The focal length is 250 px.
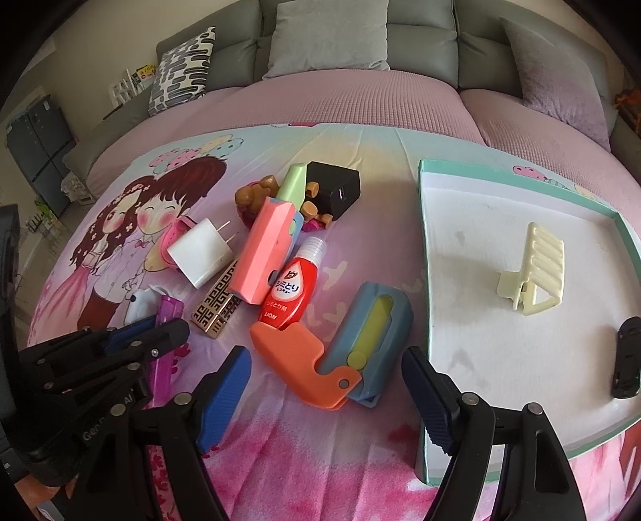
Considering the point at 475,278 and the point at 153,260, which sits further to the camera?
the point at 153,260

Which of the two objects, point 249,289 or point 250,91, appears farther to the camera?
point 250,91

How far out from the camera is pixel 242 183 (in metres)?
0.246

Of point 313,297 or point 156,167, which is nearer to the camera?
point 313,297

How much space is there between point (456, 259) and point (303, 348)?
0.124 m

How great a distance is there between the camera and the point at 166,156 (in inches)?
13.62

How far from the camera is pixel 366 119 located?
1.100ft

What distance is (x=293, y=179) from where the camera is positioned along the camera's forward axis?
15.5cm

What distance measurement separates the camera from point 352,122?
1.109 feet

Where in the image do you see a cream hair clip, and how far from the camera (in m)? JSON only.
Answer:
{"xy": [533, 272], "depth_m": 0.098}

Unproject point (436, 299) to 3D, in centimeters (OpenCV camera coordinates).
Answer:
(7.3, 1.1, 15.0)

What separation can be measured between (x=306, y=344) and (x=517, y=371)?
0.137 m

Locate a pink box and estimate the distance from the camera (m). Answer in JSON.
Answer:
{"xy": [260, 256], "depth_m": 0.147}

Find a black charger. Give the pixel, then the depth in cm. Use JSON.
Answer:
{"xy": [332, 188], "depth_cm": 18.2}

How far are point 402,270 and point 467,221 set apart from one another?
0.256ft

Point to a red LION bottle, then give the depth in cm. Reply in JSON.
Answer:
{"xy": [288, 288], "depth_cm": 15.6}

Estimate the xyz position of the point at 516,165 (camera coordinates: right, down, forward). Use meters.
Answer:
(0.249, -0.154, 0.221)

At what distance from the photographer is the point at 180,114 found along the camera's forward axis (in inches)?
24.06

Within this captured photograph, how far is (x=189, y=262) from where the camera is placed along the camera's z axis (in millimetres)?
168

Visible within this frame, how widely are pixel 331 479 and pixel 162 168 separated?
0.463m

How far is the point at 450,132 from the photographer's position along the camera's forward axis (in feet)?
1.006
